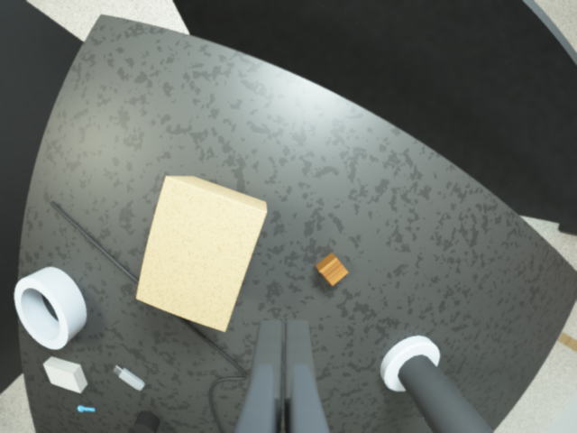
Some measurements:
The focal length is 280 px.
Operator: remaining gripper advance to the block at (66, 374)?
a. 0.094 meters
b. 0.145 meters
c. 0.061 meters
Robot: b. 0.145 meters
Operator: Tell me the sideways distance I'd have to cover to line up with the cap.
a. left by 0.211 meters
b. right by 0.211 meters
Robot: a. left by 0.211 meters
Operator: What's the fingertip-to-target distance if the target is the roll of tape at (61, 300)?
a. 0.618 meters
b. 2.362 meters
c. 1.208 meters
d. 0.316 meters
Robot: d. 0.316 meters
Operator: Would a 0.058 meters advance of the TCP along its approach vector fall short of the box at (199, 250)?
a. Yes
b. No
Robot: a. Yes
